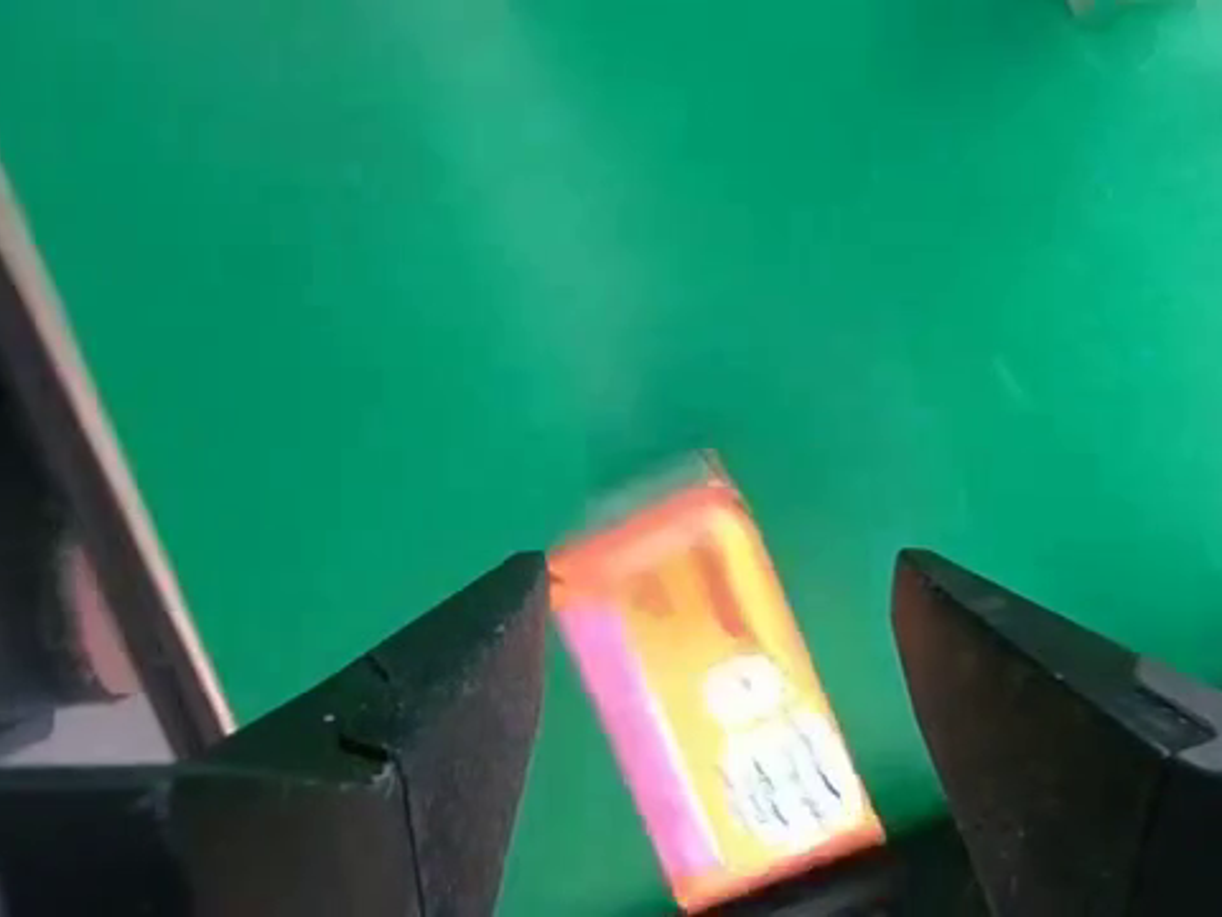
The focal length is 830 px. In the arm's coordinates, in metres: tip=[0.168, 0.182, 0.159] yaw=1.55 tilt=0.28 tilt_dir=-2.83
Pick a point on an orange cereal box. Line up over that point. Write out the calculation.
Orange cereal box: at (719, 689)
Going straight down, the gripper lands at: (744, 536)
Error right in the image ≈ -0.004 m
Error up in the image ≈ -0.028 m
Image right, in the arm's axes = (cos(yaw), sin(yaw)) = (cos(1.55), sin(1.55)) = (0.021, 1.000)
Image up, in the arm's axes = (-sin(yaw), cos(yaw)) = (-1.000, 0.021)
Move = error right × image right + error up × image up = -0.004 × (0.021, 1.000) + (-0.028) × (-1.000, 0.021) = (0.028, -0.005) m
Goal = tip + move = (0.168, 0.182) + (0.028, -0.005) = (0.196, 0.177) m
Distance to move = √(0.028² + (-0.005)²) = 0.028 m
Lined up before the move (within 0.02 m)? 0.028 ≥ 0.02, so no
